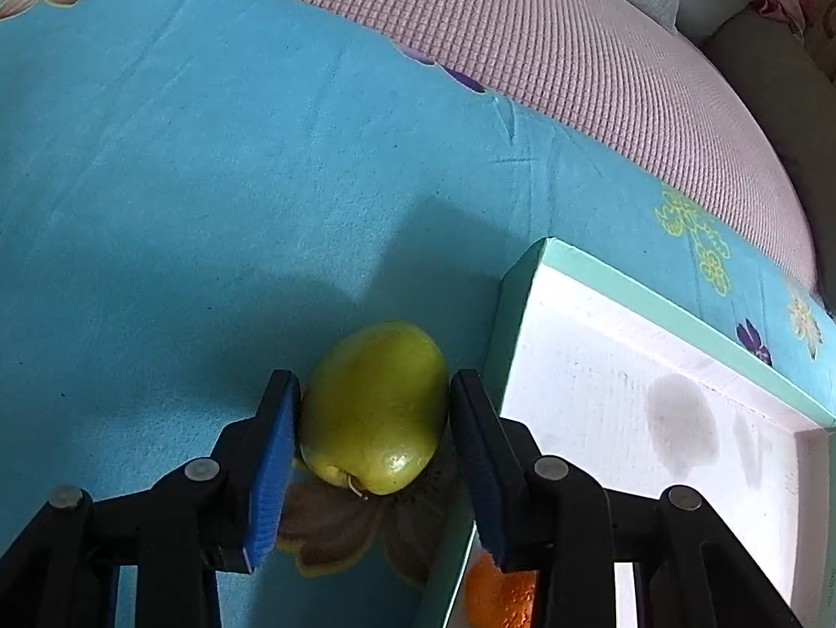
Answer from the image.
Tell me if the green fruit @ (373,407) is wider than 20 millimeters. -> yes
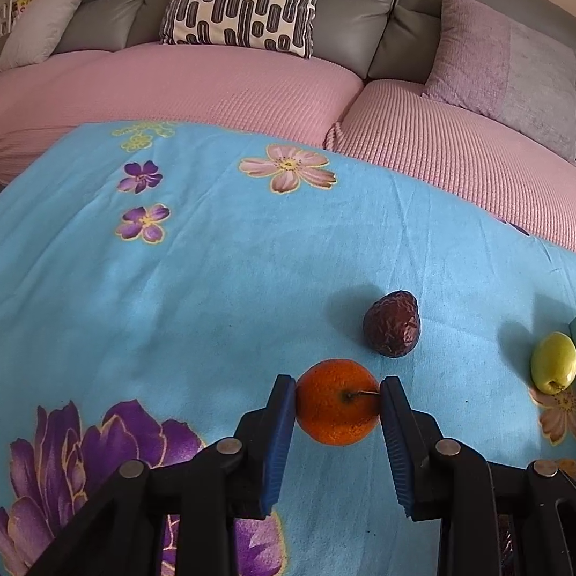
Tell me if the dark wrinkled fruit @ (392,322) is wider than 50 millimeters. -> no
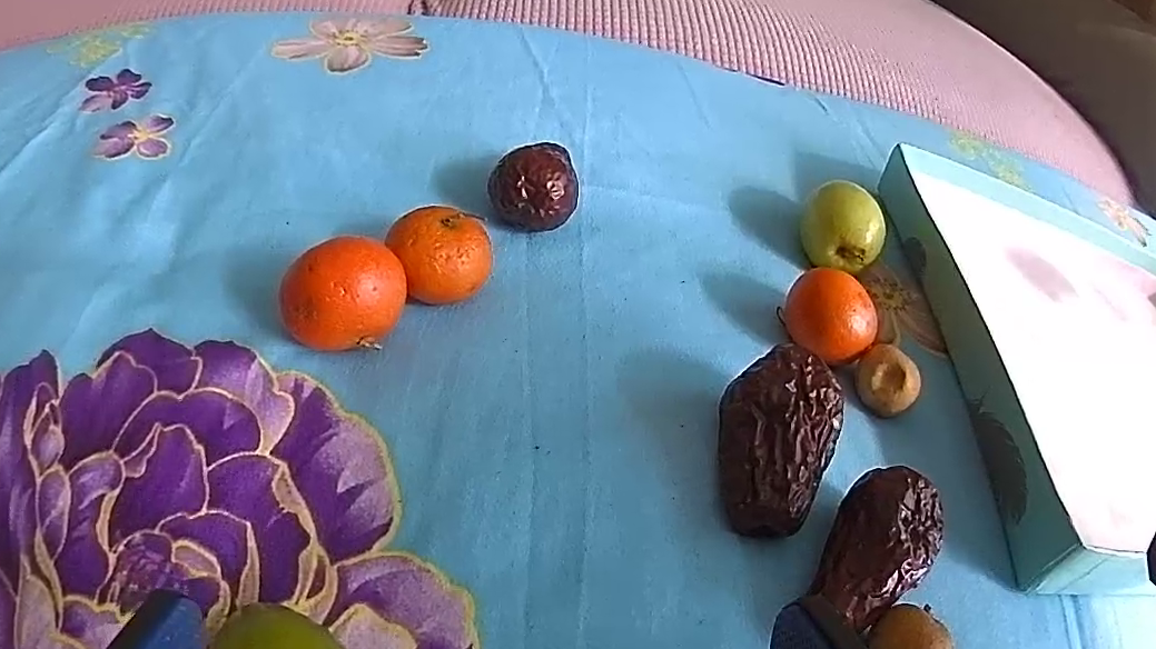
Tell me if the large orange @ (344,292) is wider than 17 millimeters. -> yes
